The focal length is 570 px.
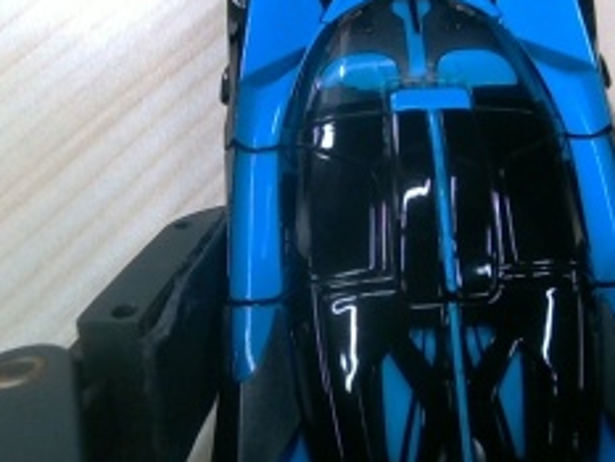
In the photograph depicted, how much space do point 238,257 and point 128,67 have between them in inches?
2.65

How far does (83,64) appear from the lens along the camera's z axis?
0.432ft

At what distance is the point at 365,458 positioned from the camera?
71 millimetres

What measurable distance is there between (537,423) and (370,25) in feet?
0.210

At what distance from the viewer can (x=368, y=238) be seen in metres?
0.080

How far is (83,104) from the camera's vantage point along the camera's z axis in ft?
0.421

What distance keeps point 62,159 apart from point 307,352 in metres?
0.075

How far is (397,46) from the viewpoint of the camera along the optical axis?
0.290 feet

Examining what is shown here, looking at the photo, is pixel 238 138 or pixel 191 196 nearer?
pixel 238 138

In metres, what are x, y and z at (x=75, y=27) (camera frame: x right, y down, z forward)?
(-0.053, -0.047, 0.135)

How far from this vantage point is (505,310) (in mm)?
75

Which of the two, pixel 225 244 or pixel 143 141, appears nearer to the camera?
pixel 225 244

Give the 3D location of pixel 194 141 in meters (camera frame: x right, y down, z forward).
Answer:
(-0.023, -0.019, 0.123)

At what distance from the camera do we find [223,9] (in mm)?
134

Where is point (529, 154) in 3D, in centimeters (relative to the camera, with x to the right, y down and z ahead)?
(3.3, -1.1, 8.2)

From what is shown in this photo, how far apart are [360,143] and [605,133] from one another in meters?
0.038

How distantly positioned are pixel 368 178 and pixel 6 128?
0.284ft

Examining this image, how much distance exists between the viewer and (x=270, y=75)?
0.300 ft

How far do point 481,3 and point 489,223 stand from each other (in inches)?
1.50

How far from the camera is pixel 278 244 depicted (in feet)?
0.276
